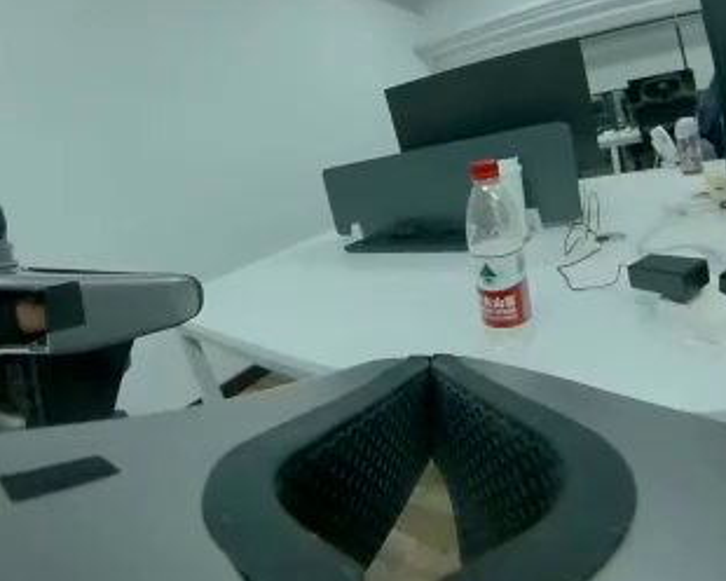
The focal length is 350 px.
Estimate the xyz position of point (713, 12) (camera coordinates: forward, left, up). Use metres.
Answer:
(0.260, -0.533, 0.394)

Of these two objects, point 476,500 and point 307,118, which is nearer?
point 476,500

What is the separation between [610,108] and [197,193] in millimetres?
3560

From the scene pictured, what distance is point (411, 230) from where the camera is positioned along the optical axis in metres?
1.010

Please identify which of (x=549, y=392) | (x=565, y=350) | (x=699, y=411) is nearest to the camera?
(x=549, y=392)

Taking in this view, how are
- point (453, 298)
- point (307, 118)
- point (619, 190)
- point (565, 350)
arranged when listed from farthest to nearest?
point (307, 118)
point (619, 190)
point (453, 298)
point (565, 350)

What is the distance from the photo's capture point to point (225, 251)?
6.006ft

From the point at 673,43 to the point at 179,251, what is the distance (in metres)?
4.150

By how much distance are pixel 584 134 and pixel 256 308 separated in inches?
35.20

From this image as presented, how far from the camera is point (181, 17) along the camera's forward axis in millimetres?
1448

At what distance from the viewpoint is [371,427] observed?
9.0 centimetres

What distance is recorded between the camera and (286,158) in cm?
203.7

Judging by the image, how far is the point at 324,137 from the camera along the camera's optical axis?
2.218m

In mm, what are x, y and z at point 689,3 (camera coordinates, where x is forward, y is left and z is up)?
(1508, -2734, 2278)

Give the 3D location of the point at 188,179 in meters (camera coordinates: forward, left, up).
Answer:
(1.645, 0.865, 0.492)

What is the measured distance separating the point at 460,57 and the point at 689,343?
3.554 meters

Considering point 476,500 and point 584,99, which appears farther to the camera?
point 584,99

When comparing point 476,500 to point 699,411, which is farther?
point 699,411

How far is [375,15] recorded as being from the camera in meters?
2.475

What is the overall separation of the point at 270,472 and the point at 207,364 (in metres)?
1.099

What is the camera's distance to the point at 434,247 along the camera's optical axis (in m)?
0.846

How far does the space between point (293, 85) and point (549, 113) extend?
1782 mm

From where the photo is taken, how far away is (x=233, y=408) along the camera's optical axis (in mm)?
89
